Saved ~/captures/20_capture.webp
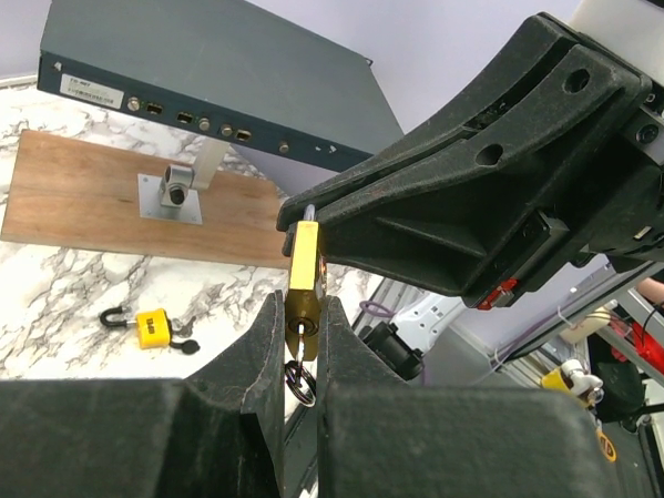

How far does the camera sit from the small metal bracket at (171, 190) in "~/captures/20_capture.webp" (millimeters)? 686 mm
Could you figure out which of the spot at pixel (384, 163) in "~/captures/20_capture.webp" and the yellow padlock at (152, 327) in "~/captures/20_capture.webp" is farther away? The yellow padlock at (152, 327) in "~/captures/20_capture.webp"
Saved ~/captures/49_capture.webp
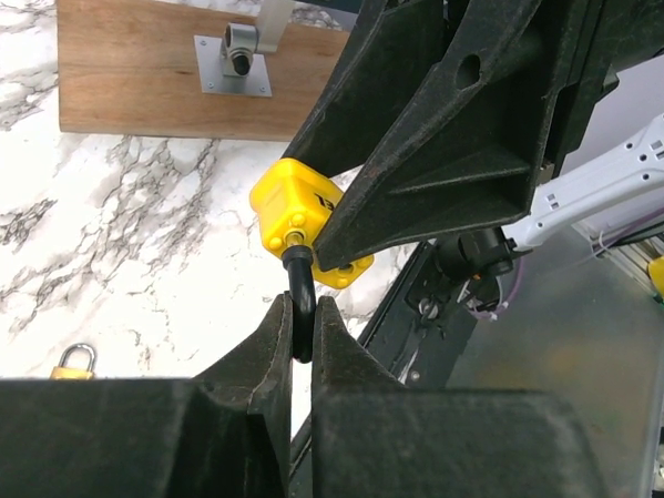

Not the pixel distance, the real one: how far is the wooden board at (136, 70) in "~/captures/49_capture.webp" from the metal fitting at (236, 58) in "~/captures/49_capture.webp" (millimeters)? 131 mm
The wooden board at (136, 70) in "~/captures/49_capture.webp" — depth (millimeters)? 564 mm
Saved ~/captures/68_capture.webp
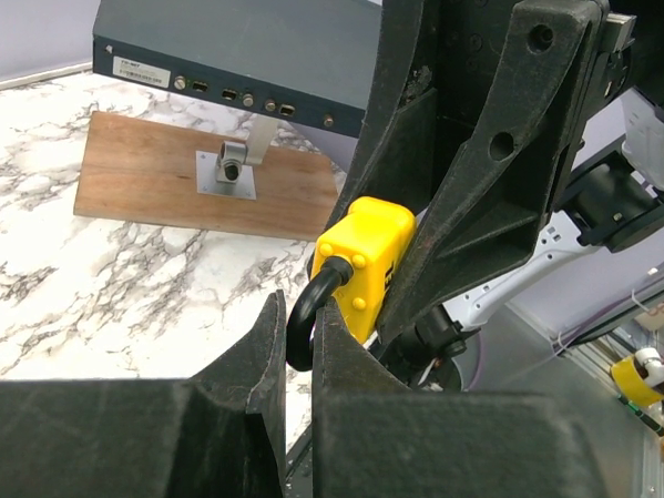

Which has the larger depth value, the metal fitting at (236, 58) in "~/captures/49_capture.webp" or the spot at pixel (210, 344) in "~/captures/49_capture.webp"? The metal fitting at (236, 58) in "~/captures/49_capture.webp"
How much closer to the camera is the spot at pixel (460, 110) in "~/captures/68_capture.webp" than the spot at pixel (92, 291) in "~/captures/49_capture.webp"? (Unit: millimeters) 280 mm
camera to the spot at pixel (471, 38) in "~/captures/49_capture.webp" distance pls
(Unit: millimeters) 118 mm
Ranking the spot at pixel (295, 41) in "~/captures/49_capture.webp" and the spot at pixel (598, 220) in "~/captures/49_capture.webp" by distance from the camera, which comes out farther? The spot at pixel (598, 220) in "~/captures/49_capture.webp"
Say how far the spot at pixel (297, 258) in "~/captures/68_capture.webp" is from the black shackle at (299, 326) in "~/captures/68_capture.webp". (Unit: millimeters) 603 mm
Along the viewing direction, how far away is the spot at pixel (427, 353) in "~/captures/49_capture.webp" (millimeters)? 595 mm
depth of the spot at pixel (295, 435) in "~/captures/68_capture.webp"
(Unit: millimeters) 556 mm
